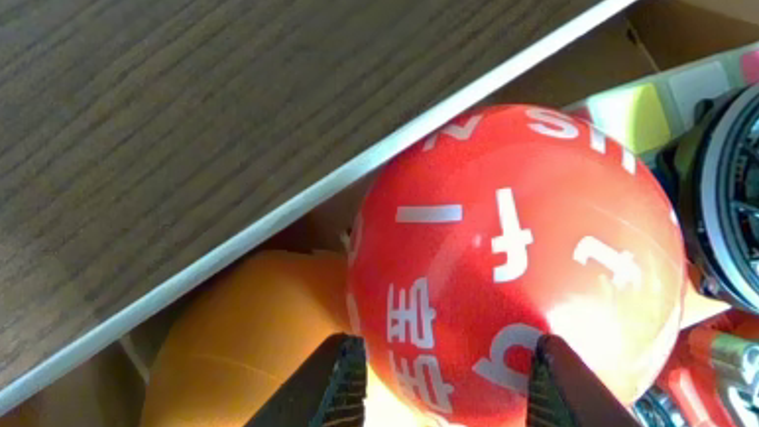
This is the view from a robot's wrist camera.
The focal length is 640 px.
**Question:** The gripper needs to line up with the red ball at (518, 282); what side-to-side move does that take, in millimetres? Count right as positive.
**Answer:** 14

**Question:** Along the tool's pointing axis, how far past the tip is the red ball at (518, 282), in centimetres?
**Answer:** 0.6

